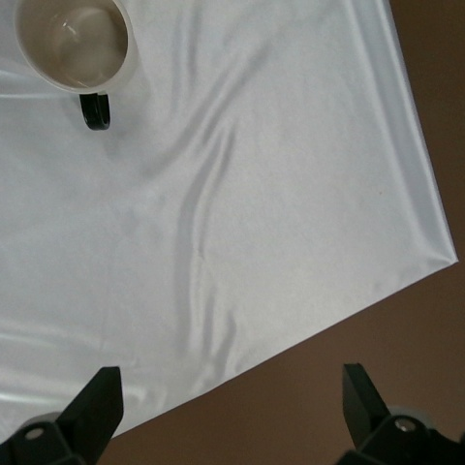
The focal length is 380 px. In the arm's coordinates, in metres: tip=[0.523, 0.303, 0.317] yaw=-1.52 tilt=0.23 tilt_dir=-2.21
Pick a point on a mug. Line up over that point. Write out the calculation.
Mug: pixel (77, 43)
Where the gripper would land: (200, 216)
Error right in the picture ≈ -0.117 m
Error up in the picture ≈ 0.193 m
Picture right, in the arm's axes = (cos(yaw), sin(yaw)) = (cos(-1.52), sin(-1.52)) = (0.051, -0.999)
Picture up, in the arm's axes = (-sin(yaw), cos(yaw)) = (0.999, 0.051)
Move = error right × picture right + error up × picture up = -0.117 × (0.051, -0.999) + 0.193 × (0.999, 0.051) = (0.187, 0.127) m
Goal = tip + move = (0.523, 0.303) + (0.187, 0.127) = (0.710, 0.430) m
Distance to move = √(0.187² + 0.127²) = 0.226 m
Lined up before moving (within 0.02 m)? 0.226 ≥ 0.02, so no
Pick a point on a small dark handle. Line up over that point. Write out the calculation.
Small dark handle: pixel (95, 106)
Where the gripper would land: (200, 216)
Error right in the picture ≈ -0.095 m
Error up in the picture ≈ 0.127 m
Picture right, in the arm's axes = (cos(yaw), sin(yaw)) = (cos(-1.52), sin(-1.52)) = (0.051, -0.999)
Picture up, in the arm's axes = (-sin(yaw), cos(yaw)) = (0.999, 0.051)
Move = error right × picture right + error up × picture up = -0.095 × (0.051, -0.999) + 0.127 × (0.999, 0.051) = (0.122, 0.101) m
Goal = tip + move = (0.523, 0.303) + (0.122, 0.101) = (0.645, 0.404) m
Distance to move = √(0.122² + 0.101²) = 0.158 m
Lined up before moving (within 0.02 m)? 0.158 ≥ 0.02, so no
